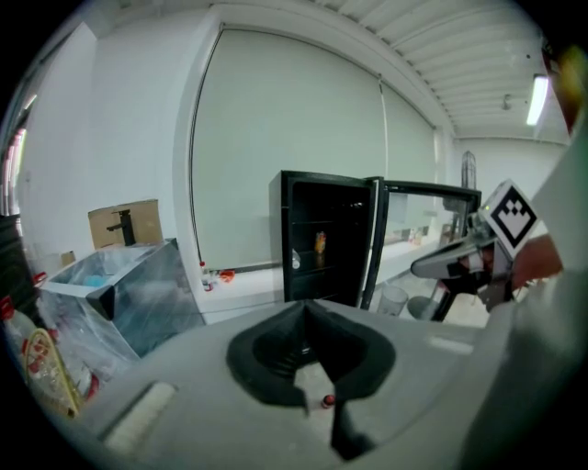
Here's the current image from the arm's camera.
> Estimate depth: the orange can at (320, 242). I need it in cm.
75.1
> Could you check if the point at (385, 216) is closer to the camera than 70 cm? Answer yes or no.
Yes.
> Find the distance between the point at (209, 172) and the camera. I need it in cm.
73.6
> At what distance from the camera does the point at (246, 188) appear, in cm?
83.9
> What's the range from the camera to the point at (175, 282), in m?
0.500
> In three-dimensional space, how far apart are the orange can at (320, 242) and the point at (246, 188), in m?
0.571
